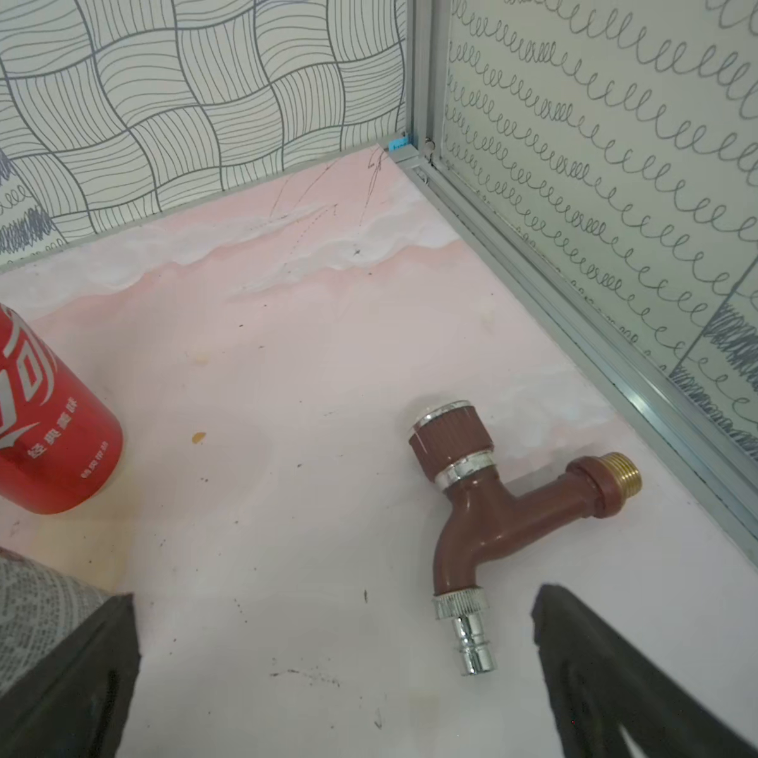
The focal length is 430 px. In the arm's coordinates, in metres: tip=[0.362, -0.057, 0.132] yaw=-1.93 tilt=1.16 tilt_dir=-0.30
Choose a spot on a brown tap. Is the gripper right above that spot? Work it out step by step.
Brown tap: pixel (496, 522)
Spot straight below the gripper: (367, 678)
Gap right in the picture ~ 0.062 m
Gap up in the picture ~ 0.052 m
Picture right, in the arm's axes = (cos(yaw), sin(yaw)) = (cos(-1.93), sin(-1.93)) = (-0.352, -0.936)
Picture up, in the arm's axes = (-sin(yaw), cos(yaw)) = (0.936, -0.352)
Move = gap right * picture right + gap up * picture up = 0.062 * (-0.352, -0.936) + 0.052 * (0.936, -0.352) = (0.027, -0.076) m
New position = tip + move = (0.362, -0.057) + (0.027, -0.076) = (0.389, -0.133) m
Length of the move = sqrt(0.027**2 + (-0.076)**2) = 0.081 m
Lined up (within 0.02 m)? 0.081 >= 0.02, so no
